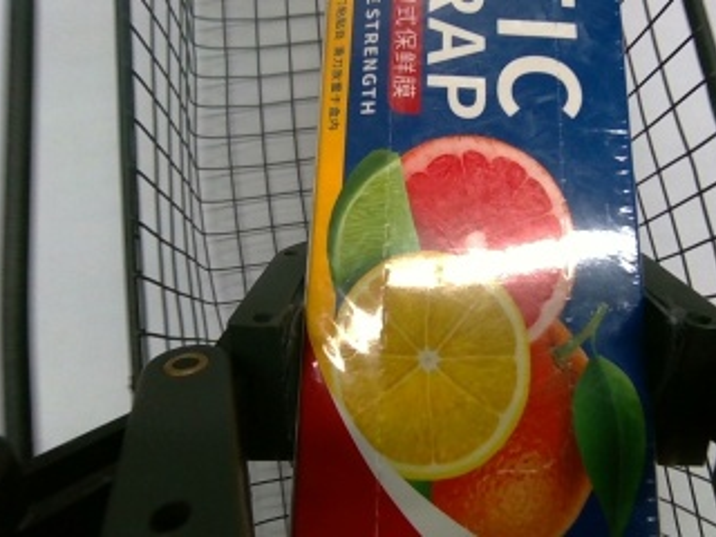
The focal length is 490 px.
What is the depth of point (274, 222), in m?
0.20
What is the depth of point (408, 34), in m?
0.09
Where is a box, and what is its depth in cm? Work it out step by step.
Pixel: (475, 421)
Opposite edges: (309, 268), (638, 268)
Size in pixels = 638 - 309 = 329 px
Physical size ≈ 5.3 cm
Depth = focal length · physical size / size in pixels = 490 · 5.3 / 329 = 7.9 cm
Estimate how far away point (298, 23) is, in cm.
21.2
